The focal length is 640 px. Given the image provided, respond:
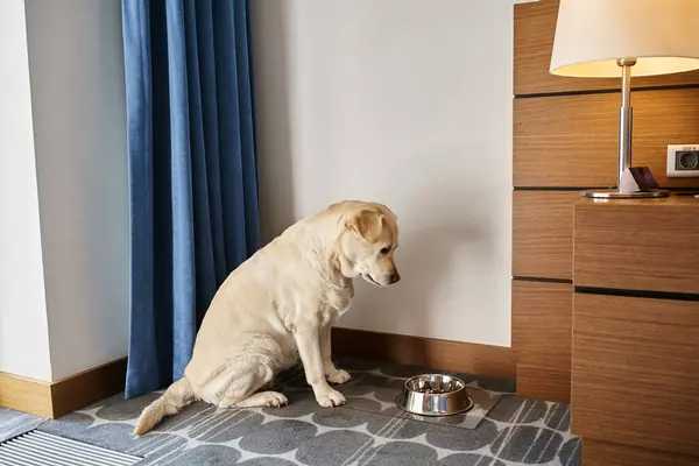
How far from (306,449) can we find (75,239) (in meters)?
1.17

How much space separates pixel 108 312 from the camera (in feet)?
8.32

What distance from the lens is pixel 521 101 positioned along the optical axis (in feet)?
7.45

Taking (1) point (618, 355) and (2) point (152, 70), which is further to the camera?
(2) point (152, 70)

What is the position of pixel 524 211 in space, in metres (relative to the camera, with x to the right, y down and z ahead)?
(0.63, -0.08, 2.31)

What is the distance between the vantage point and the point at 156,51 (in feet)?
8.55

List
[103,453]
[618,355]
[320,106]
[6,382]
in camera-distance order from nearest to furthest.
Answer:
[618,355] < [103,453] < [6,382] < [320,106]

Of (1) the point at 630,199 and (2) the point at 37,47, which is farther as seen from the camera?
(2) the point at 37,47

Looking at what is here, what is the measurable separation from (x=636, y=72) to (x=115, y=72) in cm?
190

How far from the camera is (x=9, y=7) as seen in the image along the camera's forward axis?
221 cm

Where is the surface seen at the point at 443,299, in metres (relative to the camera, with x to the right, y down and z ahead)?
(0.40, 0.28, 2.71)

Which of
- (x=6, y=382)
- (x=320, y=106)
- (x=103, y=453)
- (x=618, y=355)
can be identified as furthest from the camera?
(x=320, y=106)

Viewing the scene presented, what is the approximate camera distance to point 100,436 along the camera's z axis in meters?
2.16

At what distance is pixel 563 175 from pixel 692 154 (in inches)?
15.8

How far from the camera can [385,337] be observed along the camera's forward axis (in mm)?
2863

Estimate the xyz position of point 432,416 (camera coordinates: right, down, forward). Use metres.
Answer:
(0.29, 0.63, 2.22)

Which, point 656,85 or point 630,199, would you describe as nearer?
point 630,199

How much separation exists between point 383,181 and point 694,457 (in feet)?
5.18

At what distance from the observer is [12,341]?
241 centimetres

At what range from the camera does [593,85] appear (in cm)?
217

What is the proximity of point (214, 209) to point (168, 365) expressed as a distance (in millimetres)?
685

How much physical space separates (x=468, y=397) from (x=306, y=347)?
0.61 meters

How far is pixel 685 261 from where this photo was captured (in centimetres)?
155
